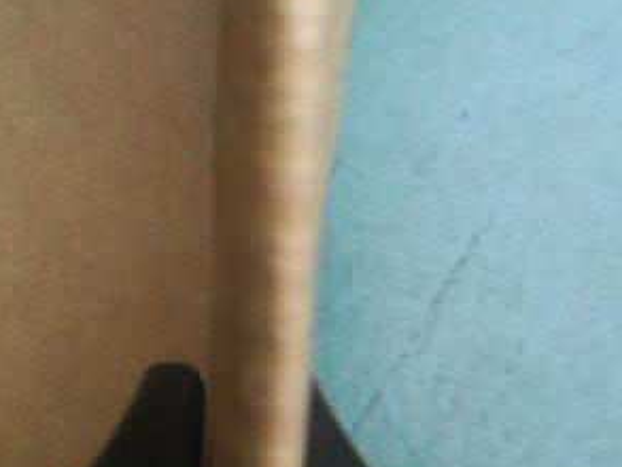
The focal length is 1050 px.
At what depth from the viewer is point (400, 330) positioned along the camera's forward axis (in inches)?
11.05

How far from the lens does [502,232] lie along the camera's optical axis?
0.280 m

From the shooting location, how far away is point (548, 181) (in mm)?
280

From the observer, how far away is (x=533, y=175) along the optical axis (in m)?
0.280

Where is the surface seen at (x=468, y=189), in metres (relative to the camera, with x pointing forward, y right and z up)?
(0.280, 0.041, 0.012)

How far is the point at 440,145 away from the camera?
11.06 inches

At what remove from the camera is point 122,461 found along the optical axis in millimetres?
95

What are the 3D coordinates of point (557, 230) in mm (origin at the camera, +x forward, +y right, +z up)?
(279, 63, 1)

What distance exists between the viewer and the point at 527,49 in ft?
0.920

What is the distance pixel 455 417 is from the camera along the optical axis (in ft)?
0.913

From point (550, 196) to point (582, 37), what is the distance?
43mm

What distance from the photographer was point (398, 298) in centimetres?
28.1

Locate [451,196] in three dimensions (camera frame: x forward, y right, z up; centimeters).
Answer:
(28.0, 3.7, 1.0)
